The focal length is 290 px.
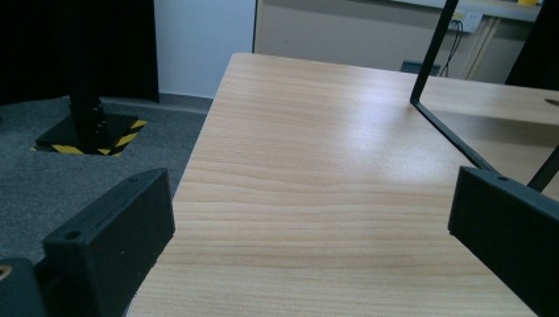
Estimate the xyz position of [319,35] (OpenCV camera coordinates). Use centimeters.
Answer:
(20.0, -61.8, 142.8)

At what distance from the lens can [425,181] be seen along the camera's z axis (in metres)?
0.25

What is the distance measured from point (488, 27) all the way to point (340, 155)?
1.64 metres

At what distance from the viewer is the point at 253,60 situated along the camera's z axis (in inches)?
17.52

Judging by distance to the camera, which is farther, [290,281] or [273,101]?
[273,101]

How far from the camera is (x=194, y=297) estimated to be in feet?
0.45

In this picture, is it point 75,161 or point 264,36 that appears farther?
point 264,36

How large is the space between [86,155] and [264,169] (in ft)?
3.99

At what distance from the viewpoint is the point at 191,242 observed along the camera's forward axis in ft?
0.52

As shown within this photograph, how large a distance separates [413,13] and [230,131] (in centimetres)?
147.4

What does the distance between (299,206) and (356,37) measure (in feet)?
4.73

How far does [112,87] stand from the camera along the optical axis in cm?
131.3

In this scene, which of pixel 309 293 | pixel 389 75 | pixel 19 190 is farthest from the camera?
pixel 19 190

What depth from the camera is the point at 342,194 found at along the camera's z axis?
216mm

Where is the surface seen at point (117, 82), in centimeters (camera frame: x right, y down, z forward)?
(-73.8, -34.8, 129.9)

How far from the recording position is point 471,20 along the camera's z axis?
4.514ft

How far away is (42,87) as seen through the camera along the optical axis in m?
1.28

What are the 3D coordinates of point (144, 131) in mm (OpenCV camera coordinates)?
(-648, -131, 1367)

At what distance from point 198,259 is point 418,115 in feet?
1.05

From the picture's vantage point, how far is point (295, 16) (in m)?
1.38

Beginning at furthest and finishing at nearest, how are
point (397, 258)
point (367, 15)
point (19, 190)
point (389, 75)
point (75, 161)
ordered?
point (367, 15)
point (75, 161)
point (19, 190)
point (389, 75)
point (397, 258)

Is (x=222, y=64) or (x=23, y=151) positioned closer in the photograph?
(x=23, y=151)

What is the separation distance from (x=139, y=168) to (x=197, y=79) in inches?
24.02
